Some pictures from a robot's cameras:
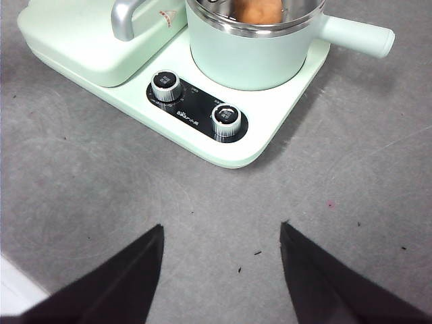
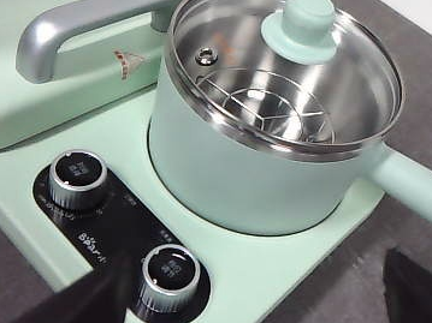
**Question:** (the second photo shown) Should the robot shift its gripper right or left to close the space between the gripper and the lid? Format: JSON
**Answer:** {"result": "right"}

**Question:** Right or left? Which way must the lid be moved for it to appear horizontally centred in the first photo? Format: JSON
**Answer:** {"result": "right"}

